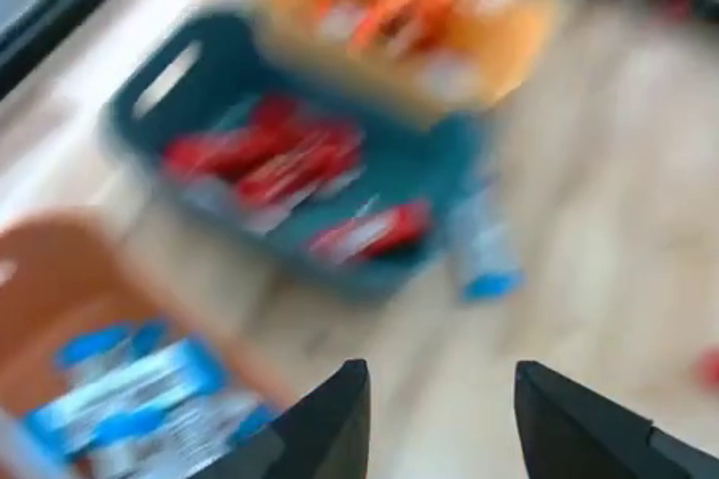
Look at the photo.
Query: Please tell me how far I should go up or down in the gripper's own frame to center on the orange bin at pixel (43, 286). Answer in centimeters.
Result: In the gripper's frame, the vertical correction needed to align with the orange bin at pixel (43, 286) is 3.7 cm down.
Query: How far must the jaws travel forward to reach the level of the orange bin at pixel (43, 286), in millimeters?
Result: 165 mm from the fingertips.
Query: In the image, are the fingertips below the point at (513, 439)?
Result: No.
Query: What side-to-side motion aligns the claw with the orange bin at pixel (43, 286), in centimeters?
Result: For the orange bin at pixel (43, 286): 20.2 cm to the left.
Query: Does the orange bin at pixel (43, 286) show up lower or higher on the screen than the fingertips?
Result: In the shot, the orange bin at pixel (43, 286) appears higher than the fingertips.
